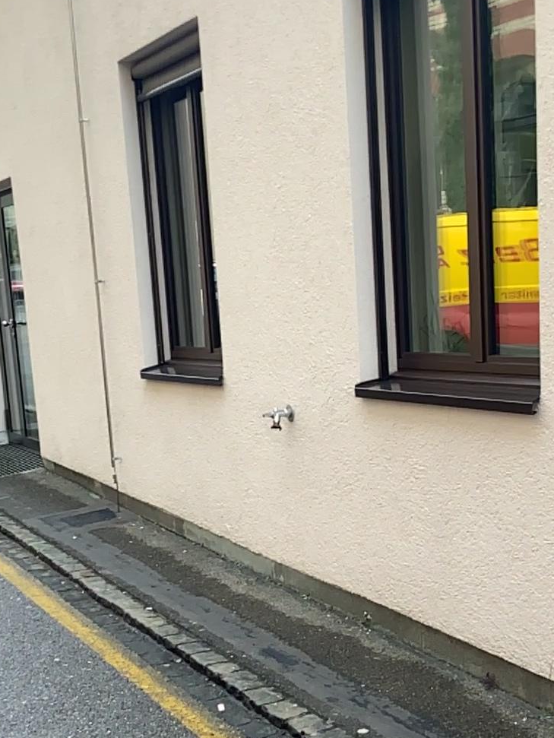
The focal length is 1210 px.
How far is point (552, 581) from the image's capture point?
389 centimetres

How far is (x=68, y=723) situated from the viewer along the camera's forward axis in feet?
13.6

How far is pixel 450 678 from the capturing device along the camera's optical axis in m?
4.36

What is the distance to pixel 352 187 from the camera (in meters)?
4.81

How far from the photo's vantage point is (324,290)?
4.99 meters

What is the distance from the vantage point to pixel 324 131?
15.9 ft

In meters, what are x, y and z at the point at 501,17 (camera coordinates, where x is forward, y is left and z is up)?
(4.39, -0.79, 1.23)

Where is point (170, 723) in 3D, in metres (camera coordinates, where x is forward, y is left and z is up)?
(4.15, 0.37, -1.24)

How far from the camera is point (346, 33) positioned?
478cm

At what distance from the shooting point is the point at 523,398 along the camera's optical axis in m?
4.06

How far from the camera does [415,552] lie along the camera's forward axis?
15.2 ft
